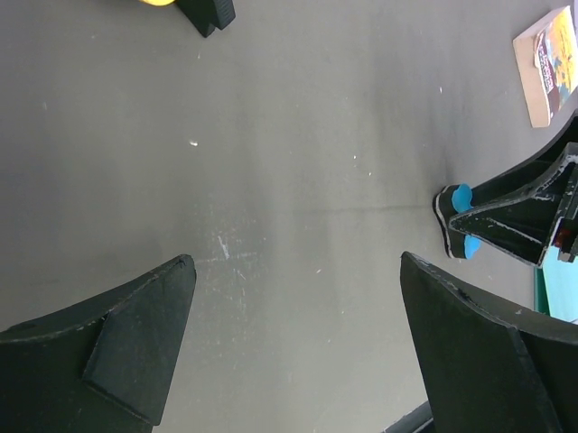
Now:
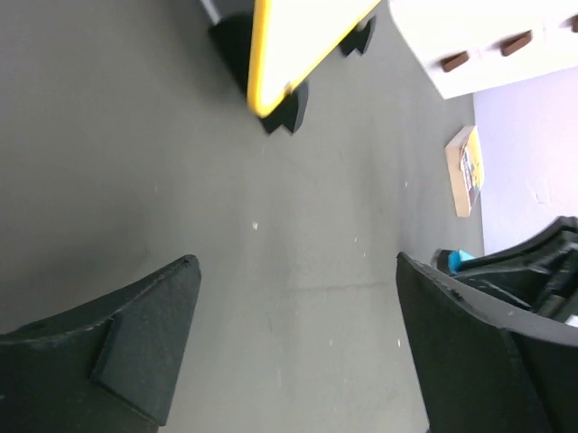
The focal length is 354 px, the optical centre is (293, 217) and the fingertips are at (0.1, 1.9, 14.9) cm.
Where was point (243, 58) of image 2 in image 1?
out of view
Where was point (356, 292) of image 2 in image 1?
[359, 217]
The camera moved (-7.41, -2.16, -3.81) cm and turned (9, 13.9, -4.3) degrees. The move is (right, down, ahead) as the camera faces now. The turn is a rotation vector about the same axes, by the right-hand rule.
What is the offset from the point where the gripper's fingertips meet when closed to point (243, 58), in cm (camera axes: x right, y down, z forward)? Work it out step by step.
In image 1: out of view, so can't triangulate
Depth ≈ 19.7 cm
Right of the camera = (x - centre x) * depth / focal length = (243 - 293) * 19.7 / 354 = -2.8 cm
Down from the camera = (y - centre y) * depth / focal length = (58 - 217) * 19.7 / 354 = -8.8 cm
Offset = (right, down, depth) - fingertips = (-2.8, -8.8, 19.7) - (0.1, 1.9, 14.9) = (-2.9, -10.7, 4.8) cm
Between the fingers? no
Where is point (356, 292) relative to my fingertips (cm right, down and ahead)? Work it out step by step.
In image 1: (359, 217)
Lens distortion: small
With the camera's turn undone = (359, 217) rotated by (-9, -13.9, 4.3) degrees = (270, 275)
Parallax in x = 270 - 356 = -86 px
Pixels from centre = 270 - 293 = -23 px
Depth = (focal length * move right - pixels from centre * move ahead) / parallax = (354 * (-7.41) - (-23) * (-3.81)) / (-86) = (-2623.14 - 87.63) / (-86) = -2710.77 / (-86) = 31.5 cm
Right of the camera = (x - centre x) * depth / focal length = (356 - 293) * 31.5 / 354 = 5.6 cm
Down from the camera = (y - centre y) * depth / focal length = (292 - 217) * 31.5 / 354 = 6.7 cm
Offset = (right, down, depth) - fingertips = (5.6, 6.7, 31.5) - (0.1, 1.9, 14.9) = (5.5, 4.8, 16.6) cm
Between the fingers? no
